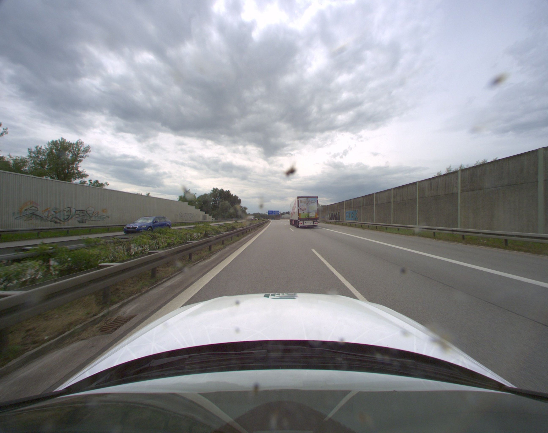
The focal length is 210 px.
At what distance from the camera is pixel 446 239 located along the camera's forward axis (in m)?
11.4

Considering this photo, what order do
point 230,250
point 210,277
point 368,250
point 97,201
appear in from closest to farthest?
point 210,277 → point 368,250 → point 230,250 → point 97,201

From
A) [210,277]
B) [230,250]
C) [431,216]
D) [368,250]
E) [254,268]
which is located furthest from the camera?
[431,216]

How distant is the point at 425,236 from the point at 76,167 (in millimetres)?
57668

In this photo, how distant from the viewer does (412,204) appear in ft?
57.7

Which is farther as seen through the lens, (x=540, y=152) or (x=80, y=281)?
(x=540, y=152)

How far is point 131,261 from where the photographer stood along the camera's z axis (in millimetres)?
3620

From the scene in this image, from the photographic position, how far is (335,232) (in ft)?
58.9

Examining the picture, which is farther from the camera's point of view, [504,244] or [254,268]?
[504,244]

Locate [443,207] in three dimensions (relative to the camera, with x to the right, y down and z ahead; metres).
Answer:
(11.42, -0.55, 14.17)

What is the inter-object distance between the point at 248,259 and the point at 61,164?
158 ft

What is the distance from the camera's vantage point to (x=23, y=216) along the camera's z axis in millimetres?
14805

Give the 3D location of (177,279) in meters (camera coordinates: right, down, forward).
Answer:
(-2.53, 1.61, 5.19)

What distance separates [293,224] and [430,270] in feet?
97.6

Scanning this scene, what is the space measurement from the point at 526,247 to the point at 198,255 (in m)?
12.5

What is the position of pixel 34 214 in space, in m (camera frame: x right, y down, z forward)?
(-18.38, -0.04, 15.52)

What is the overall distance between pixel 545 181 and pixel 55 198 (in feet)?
101

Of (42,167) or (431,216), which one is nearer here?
(431,216)

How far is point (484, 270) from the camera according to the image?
17.5 feet

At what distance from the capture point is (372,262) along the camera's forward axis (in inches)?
253

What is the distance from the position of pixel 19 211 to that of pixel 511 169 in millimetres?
29959

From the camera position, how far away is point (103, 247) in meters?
4.38

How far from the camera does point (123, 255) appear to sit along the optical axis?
13.4 feet
